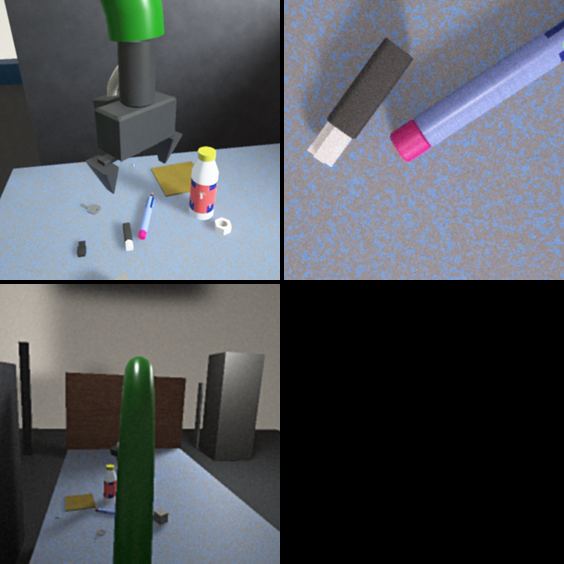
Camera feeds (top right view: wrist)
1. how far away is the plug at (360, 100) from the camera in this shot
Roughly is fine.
around 0.22 metres
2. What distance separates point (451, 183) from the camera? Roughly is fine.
around 0.24 metres
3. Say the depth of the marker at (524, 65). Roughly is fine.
around 0.22 metres
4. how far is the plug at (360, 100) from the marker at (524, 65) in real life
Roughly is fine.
around 0.06 metres
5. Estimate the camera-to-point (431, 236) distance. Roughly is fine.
around 0.24 metres
